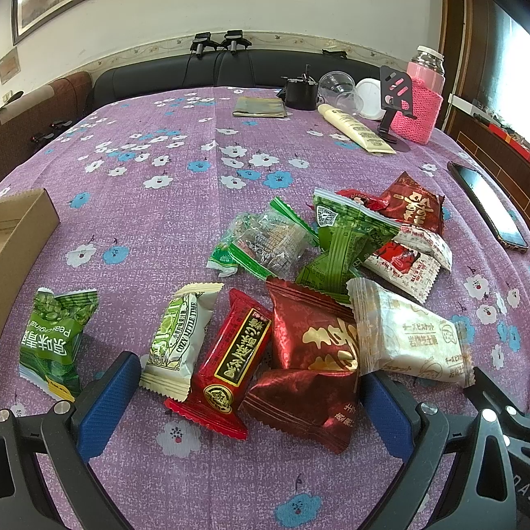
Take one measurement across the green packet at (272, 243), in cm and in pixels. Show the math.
Real span ≈ 3.4 cm
Opposite edges: (249, 221), (293, 263)
Span in pixels = √((293 − 249)² + (263 − 221)²) = 61 px
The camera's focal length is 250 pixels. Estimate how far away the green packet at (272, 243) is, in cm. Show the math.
Distance = focal length × real span ÷ span in pixels = 250 × 3.4 ÷ 61 = 13.9 cm
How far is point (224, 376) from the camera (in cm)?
9.4
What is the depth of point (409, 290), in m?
0.124
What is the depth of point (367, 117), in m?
0.347
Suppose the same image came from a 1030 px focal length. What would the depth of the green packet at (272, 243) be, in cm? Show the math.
Distance = focal length × real span ÷ span in pixels = 1030 × 3.4 ÷ 61 = 57.4 cm
